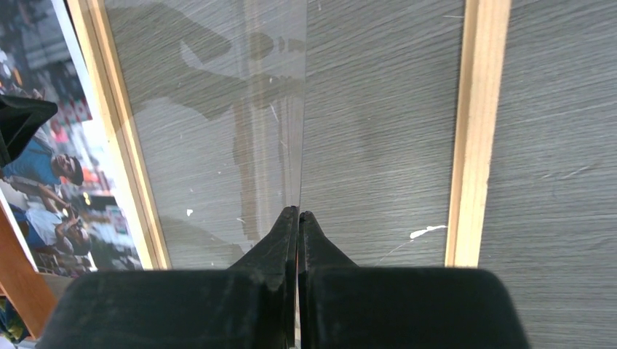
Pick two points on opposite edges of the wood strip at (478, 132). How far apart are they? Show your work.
Actual size ≈ 2.2 cm
Edge pixels: (456, 131), (493, 134)
Apparent size = √((493 - 456)² + (134 - 131)²) = 37 px
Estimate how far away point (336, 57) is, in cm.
21.9
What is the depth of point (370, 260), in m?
0.27
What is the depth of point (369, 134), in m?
0.23
